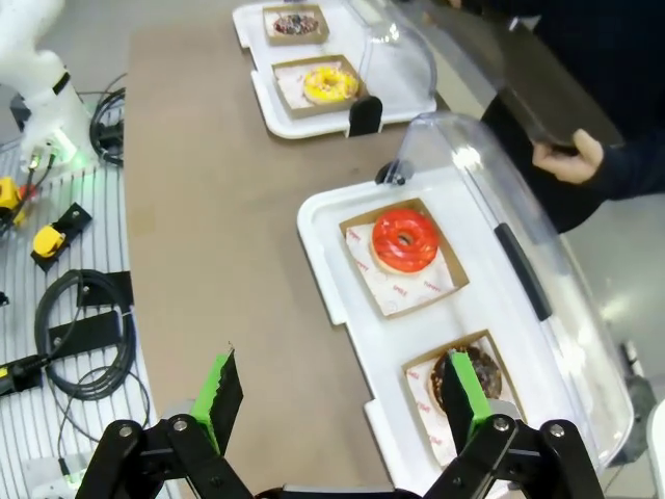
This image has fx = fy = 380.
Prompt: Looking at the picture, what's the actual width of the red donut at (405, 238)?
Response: about 8.8 centimeters

